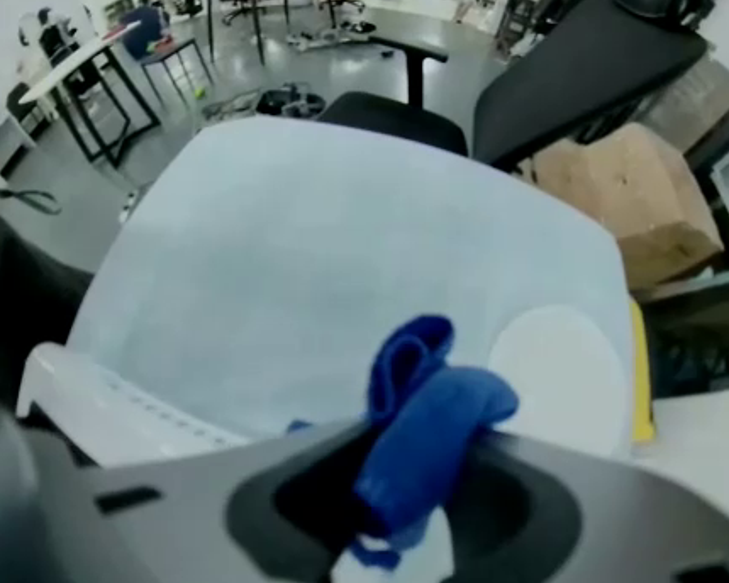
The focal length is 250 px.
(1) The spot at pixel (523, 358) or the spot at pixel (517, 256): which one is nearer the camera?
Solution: The spot at pixel (523, 358) sits closer.
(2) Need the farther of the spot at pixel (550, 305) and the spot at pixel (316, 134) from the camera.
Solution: That's the spot at pixel (316, 134).
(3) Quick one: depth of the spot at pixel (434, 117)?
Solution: About 28.5 in.
